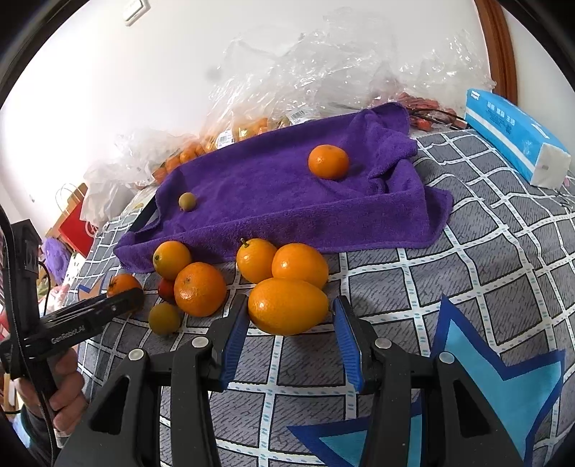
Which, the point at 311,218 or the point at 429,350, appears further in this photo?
the point at 311,218

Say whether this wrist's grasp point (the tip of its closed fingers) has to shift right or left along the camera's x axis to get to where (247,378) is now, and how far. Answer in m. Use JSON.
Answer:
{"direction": "left", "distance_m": 0.027}

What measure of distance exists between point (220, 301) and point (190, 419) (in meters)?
0.113

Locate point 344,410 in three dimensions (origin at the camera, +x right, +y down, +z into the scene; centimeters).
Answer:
(2.6, 8.2, 8.5)

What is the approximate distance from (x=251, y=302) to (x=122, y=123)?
720 millimetres

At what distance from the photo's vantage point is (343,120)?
0.263 metres

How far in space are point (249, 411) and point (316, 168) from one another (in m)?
0.204

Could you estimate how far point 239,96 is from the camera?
35.7cm

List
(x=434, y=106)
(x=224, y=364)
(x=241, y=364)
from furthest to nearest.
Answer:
(x=434, y=106), (x=241, y=364), (x=224, y=364)

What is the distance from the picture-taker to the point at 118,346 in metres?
0.149

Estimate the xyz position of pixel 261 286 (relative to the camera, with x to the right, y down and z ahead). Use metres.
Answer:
(-0.016, 0.021, 0.110)

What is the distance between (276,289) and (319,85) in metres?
0.319

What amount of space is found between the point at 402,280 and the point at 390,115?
0.251m

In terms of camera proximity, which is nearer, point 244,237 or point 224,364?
point 224,364

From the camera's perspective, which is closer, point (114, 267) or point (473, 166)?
point (473, 166)

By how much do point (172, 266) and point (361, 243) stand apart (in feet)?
0.474

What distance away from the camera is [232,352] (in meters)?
0.076

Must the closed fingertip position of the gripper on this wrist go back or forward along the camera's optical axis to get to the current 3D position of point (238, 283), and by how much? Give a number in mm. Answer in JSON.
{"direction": "forward", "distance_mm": 39}

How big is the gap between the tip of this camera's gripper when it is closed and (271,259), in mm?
34

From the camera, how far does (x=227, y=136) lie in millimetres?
391

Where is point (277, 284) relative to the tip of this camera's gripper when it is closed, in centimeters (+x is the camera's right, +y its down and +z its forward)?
(-0.8, -1.7, -2.0)

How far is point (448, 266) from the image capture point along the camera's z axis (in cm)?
11.6

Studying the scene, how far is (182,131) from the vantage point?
47.6 cm

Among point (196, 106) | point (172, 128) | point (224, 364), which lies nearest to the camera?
point (224, 364)

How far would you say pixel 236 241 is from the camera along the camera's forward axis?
165 mm

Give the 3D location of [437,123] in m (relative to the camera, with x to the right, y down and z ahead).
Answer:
(0.214, -0.178, 0.237)

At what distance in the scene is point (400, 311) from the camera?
0.113 meters
